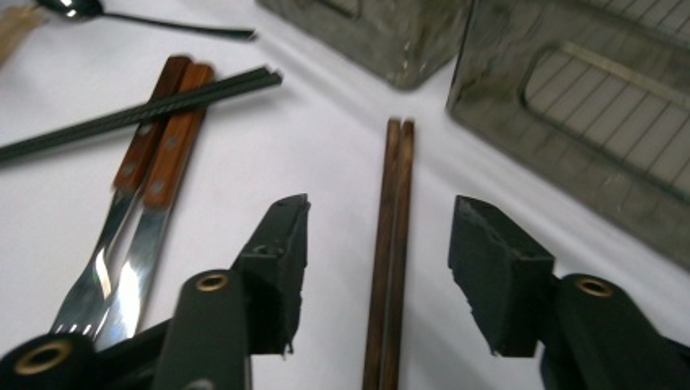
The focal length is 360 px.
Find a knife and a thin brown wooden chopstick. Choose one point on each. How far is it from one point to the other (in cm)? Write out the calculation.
Knife: at (161, 186), depth ≈ 17.1 cm
Thin brown wooden chopstick: at (384, 332), depth ≈ 13.6 cm
Difference in the image plane ≈ 11.9 cm
Depth difference = 17.1 − 13.6 = 3.5 cm
Distance = √(difference in the image plane² + depth difference²) = √(11.9² + 3.5²) = 12.4 cm
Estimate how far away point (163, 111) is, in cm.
18.8
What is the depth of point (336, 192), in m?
0.171
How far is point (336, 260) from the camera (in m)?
0.154
